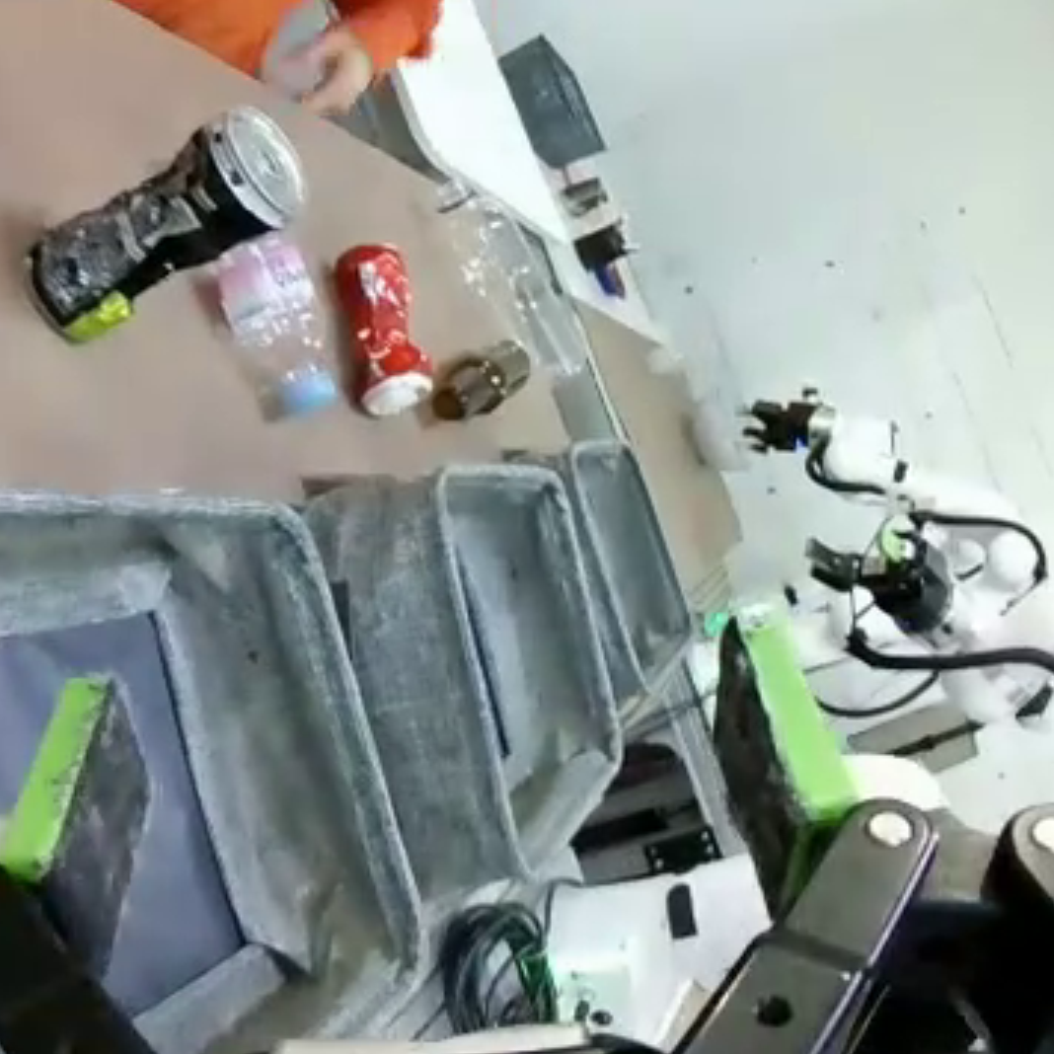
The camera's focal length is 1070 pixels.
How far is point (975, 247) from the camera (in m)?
3.140
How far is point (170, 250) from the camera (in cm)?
45.8
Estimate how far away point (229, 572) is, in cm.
46.8
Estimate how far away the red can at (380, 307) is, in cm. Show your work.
Physical size ≈ 12.5 cm
Endpoints: (369, 247), (399, 410)
Apparent size = √((399 − 369)² + (410 − 247)²) = 166 px
Distance = focal length × physical size ÷ apparent size = 1070 × 12.5 ÷ 166 = 80.6 cm
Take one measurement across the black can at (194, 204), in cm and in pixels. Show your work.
Physical size ≈ 13.5 cm
Endpoints: (37, 299), (291, 147)
Apparent size = √((291 − 37)² + (299 − 147)²) = 296 px
